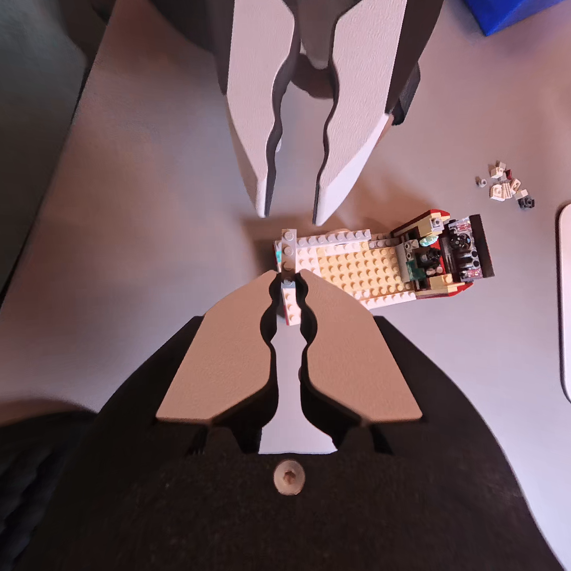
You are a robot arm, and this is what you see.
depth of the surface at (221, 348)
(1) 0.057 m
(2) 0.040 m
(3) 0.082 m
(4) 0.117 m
3
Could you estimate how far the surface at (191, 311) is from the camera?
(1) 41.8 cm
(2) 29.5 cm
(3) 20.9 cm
3
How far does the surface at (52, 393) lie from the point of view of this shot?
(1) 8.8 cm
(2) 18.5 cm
2
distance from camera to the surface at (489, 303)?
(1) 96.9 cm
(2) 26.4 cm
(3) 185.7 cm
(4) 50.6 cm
2
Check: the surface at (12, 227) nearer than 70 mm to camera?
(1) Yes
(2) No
2
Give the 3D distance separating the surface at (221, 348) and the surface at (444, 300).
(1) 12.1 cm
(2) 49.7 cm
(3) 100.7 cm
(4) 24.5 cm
4
